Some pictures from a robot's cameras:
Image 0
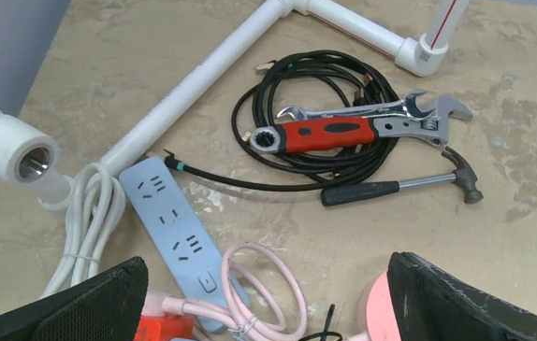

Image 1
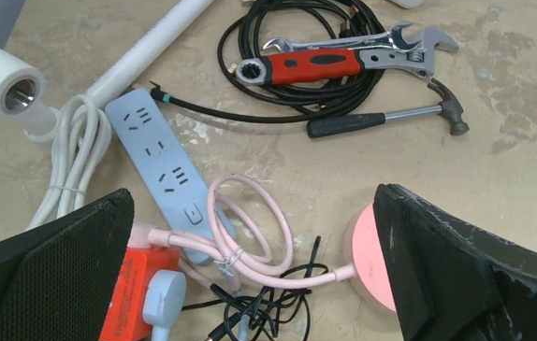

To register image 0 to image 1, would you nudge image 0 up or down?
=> Up.
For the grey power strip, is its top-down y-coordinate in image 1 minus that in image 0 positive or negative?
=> Negative.
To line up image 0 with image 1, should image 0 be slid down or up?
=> Up.
